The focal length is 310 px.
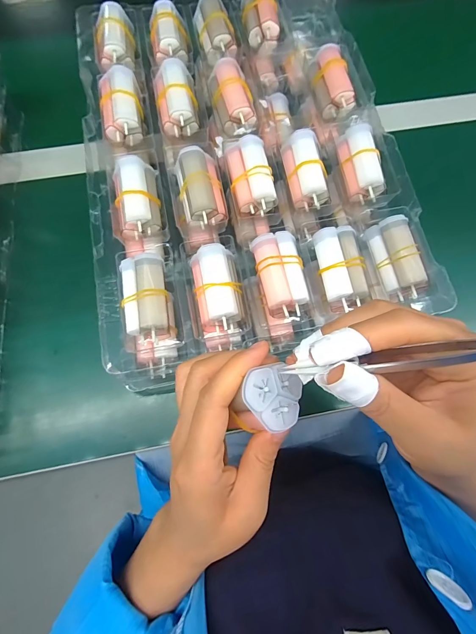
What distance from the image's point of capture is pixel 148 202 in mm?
265

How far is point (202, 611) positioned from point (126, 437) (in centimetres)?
13.4

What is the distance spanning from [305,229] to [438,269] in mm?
120

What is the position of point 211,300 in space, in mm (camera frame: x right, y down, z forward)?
(-21, -13, 244)

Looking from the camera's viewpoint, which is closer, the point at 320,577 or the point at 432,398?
the point at 432,398

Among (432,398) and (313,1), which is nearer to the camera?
(432,398)

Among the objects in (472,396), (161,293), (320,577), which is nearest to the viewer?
(472,396)

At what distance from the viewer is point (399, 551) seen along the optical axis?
0.18 metres

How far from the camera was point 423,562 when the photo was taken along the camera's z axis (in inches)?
6.92

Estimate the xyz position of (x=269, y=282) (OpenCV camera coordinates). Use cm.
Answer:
(2.4, -2.7, 24.5)

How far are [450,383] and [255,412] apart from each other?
94mm

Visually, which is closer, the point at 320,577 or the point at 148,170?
the point at 320,577

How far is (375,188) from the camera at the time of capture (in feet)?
0.92

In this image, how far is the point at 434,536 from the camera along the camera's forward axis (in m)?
0.19

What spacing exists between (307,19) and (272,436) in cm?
46.5

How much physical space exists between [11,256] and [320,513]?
0.36 m

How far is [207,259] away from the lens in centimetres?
25.1

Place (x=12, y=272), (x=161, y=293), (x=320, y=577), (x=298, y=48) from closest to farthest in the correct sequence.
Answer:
(x=320, y=577)
(x=161, y=293)
(x=12, y=272)
(x=298, y=48)

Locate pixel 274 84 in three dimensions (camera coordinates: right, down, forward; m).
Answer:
(0.042, -0.264, 0.356)

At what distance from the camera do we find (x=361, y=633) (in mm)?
157

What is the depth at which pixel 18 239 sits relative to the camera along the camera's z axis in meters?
0.33

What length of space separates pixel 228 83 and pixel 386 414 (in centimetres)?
31.4

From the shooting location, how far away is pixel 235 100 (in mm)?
290
